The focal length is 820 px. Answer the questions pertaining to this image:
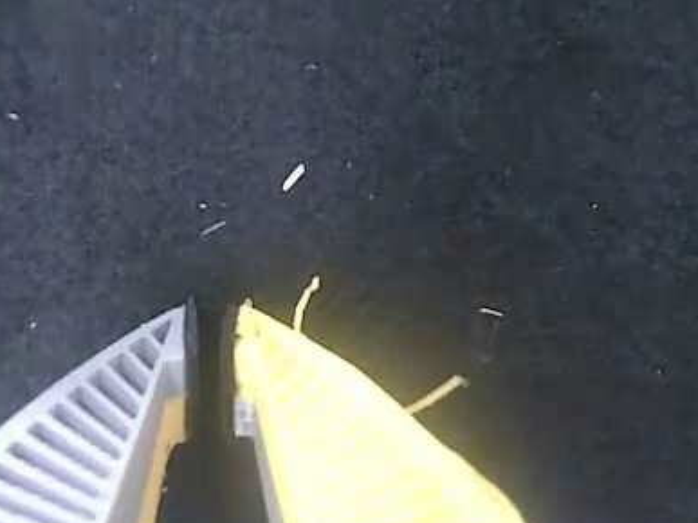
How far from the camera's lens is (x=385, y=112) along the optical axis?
0.143m

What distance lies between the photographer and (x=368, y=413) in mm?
105

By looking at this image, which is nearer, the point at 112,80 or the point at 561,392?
the point at 112,80

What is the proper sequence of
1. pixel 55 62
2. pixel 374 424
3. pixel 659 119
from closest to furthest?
pixel 374 424, pixel 55 62, pixel 659 119

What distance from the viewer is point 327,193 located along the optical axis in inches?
5.62

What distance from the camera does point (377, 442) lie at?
100mm

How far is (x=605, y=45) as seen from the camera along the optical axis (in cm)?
14.9

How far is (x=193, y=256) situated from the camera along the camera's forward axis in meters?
0.140

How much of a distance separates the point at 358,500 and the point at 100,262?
0.224 feet

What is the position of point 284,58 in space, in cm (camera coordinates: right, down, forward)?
(-1.1, -3.5, 13.8)

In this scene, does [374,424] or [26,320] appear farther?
[26,320]

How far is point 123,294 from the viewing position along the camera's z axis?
0.455ft

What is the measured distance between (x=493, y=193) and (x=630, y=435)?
2.07 inches

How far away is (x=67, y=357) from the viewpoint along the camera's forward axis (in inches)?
5.45

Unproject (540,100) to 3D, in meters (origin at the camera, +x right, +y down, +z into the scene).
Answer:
(0.034, -0.029, 0.148)

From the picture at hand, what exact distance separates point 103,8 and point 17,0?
0.014 m

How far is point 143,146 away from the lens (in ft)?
0.446

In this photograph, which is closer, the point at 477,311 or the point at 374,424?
the point at 374,424

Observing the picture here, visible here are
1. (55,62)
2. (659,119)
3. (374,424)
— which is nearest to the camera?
(374,424)

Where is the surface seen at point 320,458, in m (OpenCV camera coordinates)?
(-0.003, 0.023, 0.098)

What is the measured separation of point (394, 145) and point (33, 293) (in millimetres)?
67

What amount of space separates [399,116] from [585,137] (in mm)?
34
